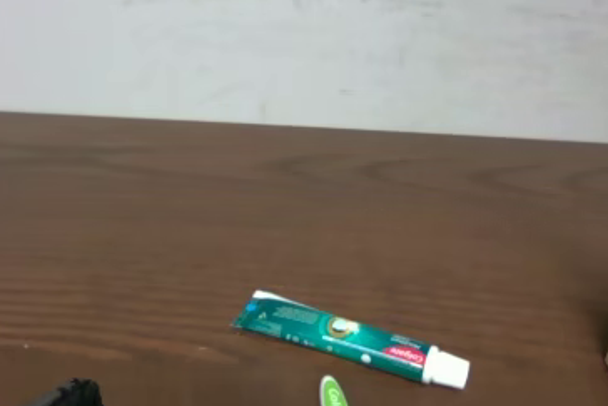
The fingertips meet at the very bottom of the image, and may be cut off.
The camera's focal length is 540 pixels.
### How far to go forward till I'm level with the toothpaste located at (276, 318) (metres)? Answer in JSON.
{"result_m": 0.201}

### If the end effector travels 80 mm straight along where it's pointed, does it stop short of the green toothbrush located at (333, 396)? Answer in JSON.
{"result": true}

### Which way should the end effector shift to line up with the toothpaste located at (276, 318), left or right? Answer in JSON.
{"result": "left"}

